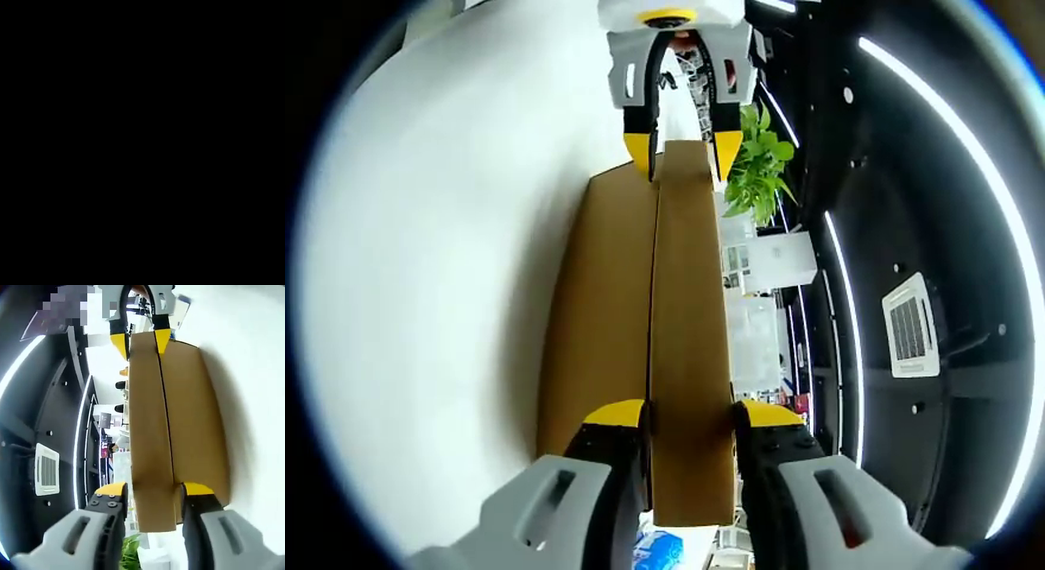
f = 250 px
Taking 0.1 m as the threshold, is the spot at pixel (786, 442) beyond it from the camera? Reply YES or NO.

NO

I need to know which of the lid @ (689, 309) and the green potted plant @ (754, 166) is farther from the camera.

The green potted plant

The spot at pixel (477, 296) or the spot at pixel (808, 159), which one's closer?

The spot at pixel (477, 296)

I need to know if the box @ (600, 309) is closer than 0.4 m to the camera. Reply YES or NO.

YES

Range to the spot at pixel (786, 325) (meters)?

5.26 m

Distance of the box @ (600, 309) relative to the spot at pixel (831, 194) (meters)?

4.45 m

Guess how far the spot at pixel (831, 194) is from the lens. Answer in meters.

3.47 m

